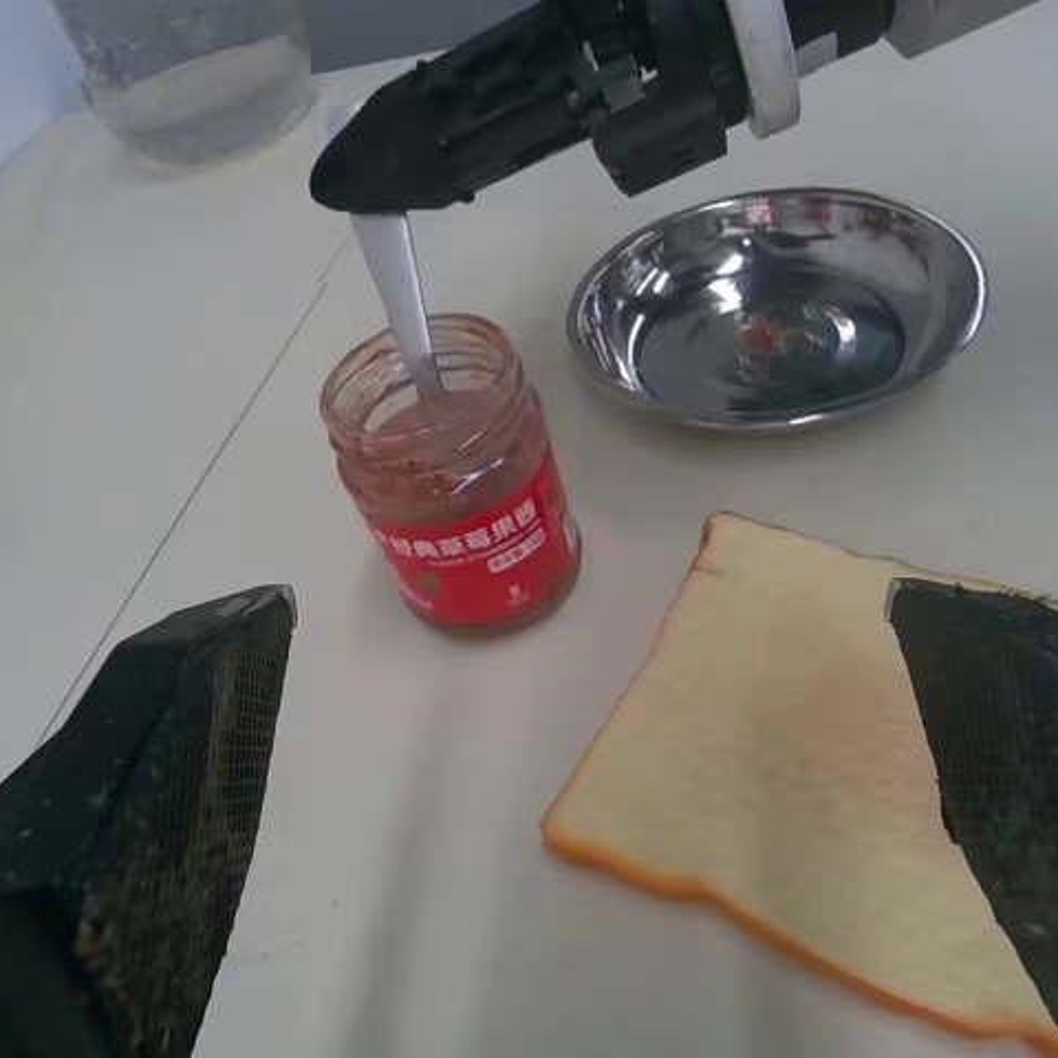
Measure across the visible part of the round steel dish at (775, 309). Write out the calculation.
Actual size ≈ 13.8 cm
Edge pixels: (569, 309), (984, 309)
Size in pixels = 984 - 569 = 415 px
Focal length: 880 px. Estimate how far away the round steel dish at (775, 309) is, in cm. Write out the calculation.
Depth = focal length · actual size / size in pixels = 880 · 13.8 / 415 = 29.3 cm
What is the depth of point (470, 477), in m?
0.211
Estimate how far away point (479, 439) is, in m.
0.209
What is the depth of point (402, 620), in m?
0.266
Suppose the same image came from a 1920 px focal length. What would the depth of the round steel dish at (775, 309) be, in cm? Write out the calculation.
Depth = focal length · actual size / size in pixels = 1920 · 13.8 / 415 = 63.8 cm
